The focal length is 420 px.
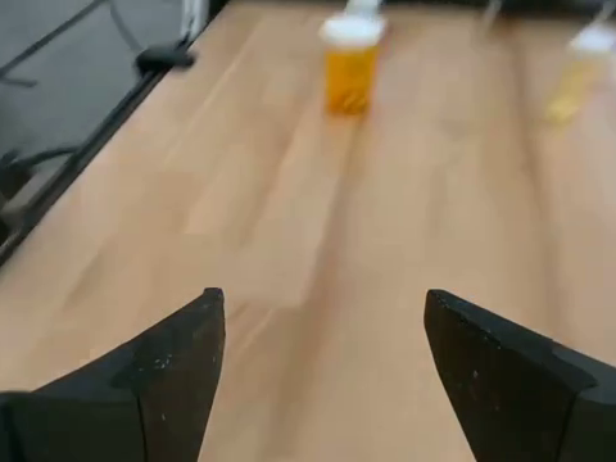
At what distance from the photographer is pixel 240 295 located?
0.241 metres

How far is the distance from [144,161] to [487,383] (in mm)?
302

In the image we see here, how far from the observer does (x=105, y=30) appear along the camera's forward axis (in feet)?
7.580

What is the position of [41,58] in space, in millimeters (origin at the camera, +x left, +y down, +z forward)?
(1400, -907, 2121)

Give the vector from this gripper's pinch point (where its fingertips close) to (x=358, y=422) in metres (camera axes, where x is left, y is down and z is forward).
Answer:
(-0.017, 0.071, 0.086)

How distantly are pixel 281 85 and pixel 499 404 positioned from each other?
0.355m

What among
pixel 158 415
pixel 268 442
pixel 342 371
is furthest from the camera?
pixel 342 371

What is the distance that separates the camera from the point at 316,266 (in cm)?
25.3

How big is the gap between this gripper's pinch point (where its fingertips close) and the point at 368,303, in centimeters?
13.2

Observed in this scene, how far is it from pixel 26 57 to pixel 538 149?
261.4 centimetres

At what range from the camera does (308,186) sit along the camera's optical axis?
0.976 feet

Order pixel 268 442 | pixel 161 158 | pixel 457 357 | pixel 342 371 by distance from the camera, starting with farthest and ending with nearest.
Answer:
pixel 161 158
pixel 342 371
pixel 268 442
pixel 457 357

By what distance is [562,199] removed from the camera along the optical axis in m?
0.285

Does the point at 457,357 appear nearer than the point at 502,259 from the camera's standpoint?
Yes

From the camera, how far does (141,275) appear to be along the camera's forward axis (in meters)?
0.252

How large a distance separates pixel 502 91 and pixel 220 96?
0.250 m

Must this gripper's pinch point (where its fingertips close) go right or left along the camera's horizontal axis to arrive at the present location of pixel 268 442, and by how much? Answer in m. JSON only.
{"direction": "left", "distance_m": 0.025}

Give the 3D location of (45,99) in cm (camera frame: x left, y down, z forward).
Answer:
(121.7, -60.9, 187.2)

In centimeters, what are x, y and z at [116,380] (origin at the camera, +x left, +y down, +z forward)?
(2.8, 2.2, 5.9)

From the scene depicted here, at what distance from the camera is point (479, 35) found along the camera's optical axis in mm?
437

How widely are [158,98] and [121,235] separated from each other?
0.165 m

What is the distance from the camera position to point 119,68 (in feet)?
6.664

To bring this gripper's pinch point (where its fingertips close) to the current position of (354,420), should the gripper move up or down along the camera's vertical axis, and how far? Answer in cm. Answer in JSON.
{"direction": "down", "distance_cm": 7.0}

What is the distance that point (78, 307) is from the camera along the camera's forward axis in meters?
0.238

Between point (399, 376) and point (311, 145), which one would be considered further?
point (311, 145)

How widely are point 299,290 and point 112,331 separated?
0.107 meters

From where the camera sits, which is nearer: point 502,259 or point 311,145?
point 502,259
